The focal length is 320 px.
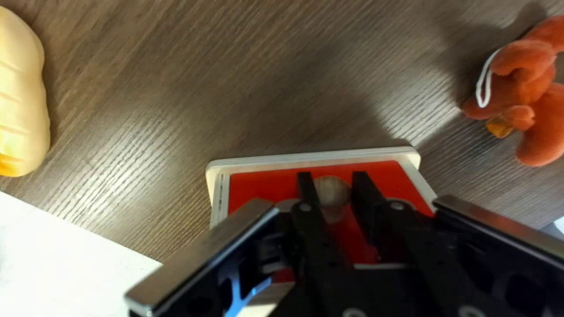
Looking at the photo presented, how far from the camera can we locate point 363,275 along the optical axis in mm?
88

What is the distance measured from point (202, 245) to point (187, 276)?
16mm

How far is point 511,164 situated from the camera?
239mm

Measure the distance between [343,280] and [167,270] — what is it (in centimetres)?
5.0

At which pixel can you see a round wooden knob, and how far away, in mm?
(332, 190), 146 mm

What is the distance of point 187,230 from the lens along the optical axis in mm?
265

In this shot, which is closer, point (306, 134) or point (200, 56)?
point (200, 56)

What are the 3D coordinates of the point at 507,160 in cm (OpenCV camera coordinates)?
(16.4, 0.0, 23.7)

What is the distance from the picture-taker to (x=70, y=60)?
0.584ft

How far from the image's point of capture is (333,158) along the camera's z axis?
0.212 meters

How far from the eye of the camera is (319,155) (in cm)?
21.7

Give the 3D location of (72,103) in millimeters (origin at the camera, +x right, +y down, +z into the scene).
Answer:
(-125, -34, 193)

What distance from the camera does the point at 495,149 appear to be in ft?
0.754

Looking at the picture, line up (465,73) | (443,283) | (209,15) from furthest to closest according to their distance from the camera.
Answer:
(465,73) → (209,15) → (443,283)

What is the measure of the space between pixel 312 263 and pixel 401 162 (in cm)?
14.1

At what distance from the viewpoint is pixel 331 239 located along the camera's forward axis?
10.1cm

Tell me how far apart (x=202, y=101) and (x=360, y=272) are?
5.69 inches

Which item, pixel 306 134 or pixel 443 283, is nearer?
pixel 443 283
